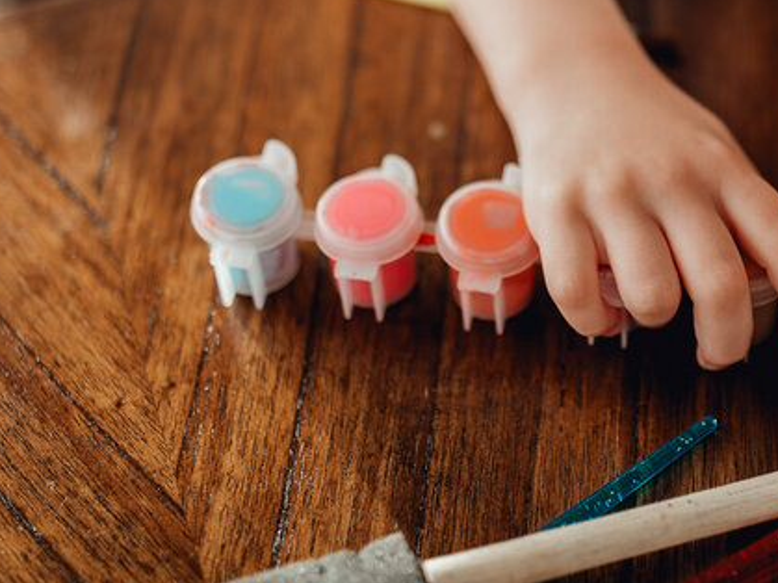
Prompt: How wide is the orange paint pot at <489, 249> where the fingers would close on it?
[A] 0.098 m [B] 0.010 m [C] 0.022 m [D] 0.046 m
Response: [C]

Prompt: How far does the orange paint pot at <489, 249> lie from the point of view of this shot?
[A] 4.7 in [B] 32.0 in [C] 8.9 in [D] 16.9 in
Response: [D]

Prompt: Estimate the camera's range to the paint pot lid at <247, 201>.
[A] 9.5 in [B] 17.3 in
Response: [B]

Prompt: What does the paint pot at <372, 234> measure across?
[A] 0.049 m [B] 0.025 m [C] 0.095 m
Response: [B]

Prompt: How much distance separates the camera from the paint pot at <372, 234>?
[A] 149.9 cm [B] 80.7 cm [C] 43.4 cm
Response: [C]

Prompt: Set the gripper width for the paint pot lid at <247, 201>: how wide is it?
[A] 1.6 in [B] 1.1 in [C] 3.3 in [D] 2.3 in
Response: [B]

